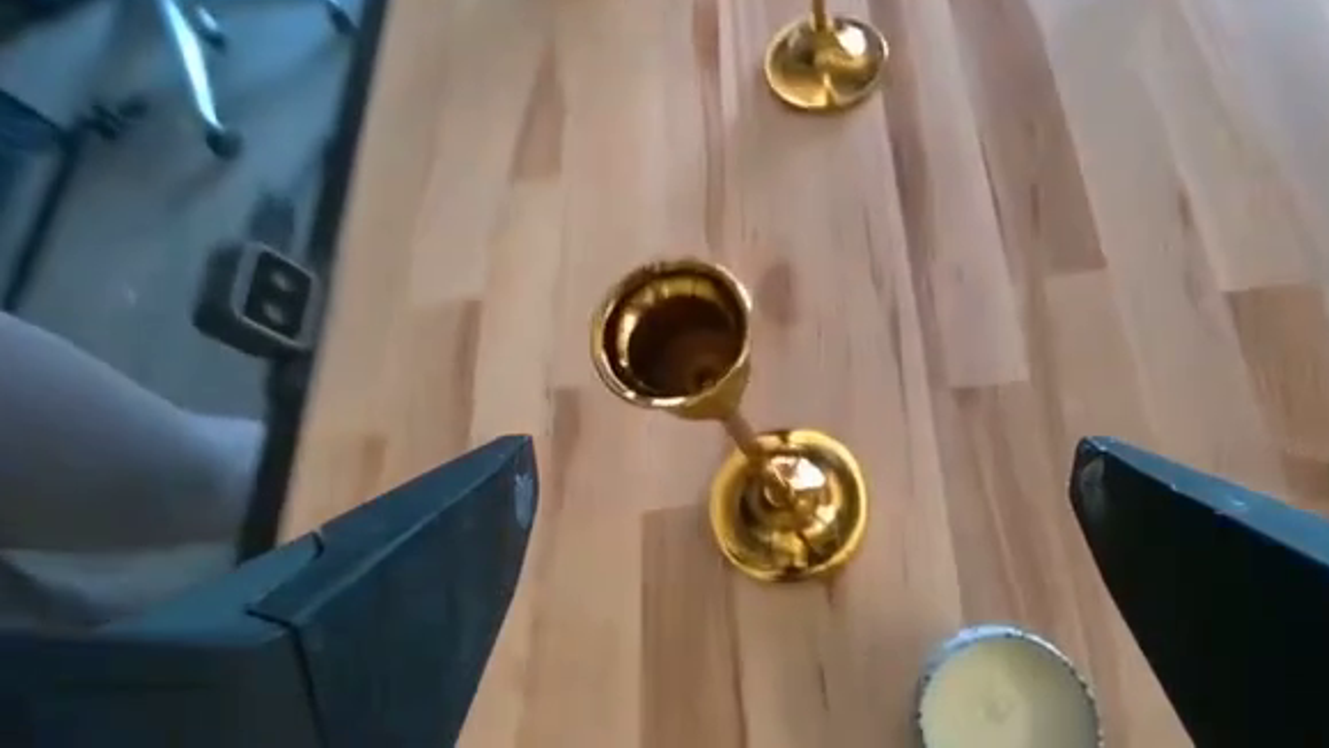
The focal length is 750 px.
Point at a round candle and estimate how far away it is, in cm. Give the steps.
Position in the image: (1001, 691)
Edge pixels: (921, 687), (1086, 687)
Size in the image = 1086 - 921 = 165 px
Physical size ≈ 5.4 cm
Distance from the camera = focal length × physical size / size in the image = 750 × 5.4 / 165 = 24.5 cm
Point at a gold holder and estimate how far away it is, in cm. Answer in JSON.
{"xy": [671, 326], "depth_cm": 16.1}
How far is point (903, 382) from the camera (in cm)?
33.5
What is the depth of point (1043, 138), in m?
0.37
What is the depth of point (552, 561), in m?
0.33
